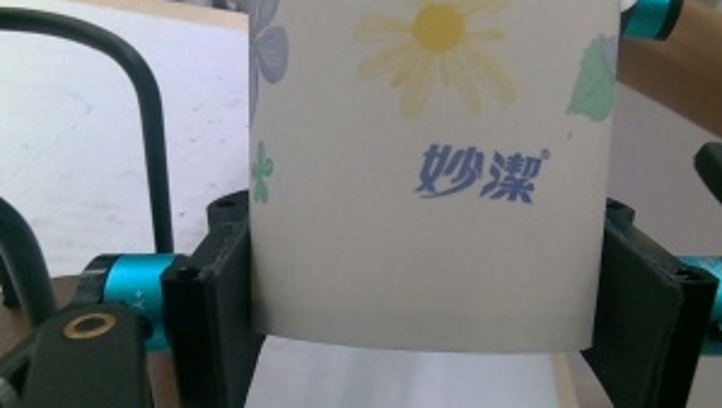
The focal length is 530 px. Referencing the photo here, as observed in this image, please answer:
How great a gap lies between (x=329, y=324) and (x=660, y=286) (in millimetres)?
45

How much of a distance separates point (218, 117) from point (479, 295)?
0.35 m

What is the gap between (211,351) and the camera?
0.231 feet

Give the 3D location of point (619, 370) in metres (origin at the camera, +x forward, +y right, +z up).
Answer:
(0.073, 0.037, -0.024)

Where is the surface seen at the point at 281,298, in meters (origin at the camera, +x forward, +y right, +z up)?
(0.078, -0.012, -0.014)

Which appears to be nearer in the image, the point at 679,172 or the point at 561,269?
the point at 561,269

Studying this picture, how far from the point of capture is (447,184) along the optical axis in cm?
6.7

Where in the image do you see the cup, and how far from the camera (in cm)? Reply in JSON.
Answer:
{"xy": [435, 136], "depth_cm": 6.5}

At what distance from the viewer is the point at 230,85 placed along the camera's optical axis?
1.434 feet

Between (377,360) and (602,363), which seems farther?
(377,360)

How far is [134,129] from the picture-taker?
0.36 m

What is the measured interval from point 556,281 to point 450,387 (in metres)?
0.17

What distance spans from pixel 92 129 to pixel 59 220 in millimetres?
99

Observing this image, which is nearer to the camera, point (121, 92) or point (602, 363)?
point (602, 363)

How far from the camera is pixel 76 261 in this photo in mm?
252

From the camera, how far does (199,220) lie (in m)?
0.29

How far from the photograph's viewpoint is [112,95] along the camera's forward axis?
395 mm

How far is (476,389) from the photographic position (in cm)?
22.3
